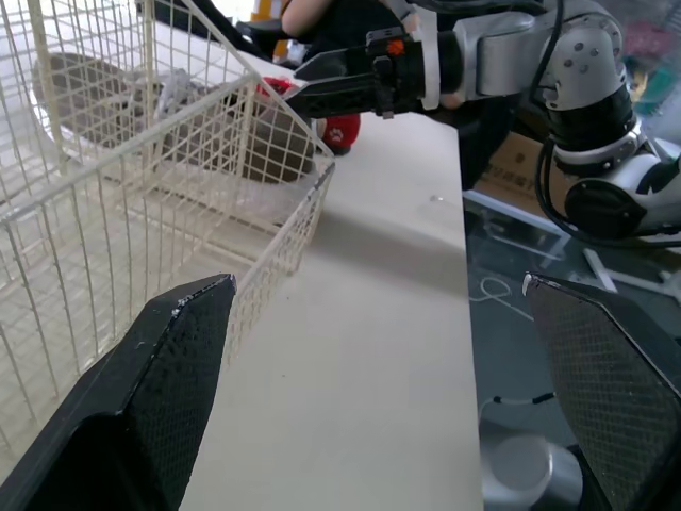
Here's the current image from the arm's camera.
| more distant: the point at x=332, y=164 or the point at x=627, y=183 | The point at x=627, y=183 |
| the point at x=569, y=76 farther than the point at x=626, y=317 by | 244 millimeters |
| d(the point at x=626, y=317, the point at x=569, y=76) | 311 millimeters |
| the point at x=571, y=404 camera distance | 82 millimeters |
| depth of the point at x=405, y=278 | 384 millimeters |
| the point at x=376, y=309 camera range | 345 millimeters |
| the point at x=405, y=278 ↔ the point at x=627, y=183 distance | 199 millimeters |
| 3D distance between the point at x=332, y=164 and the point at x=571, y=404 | 223 millimeters |
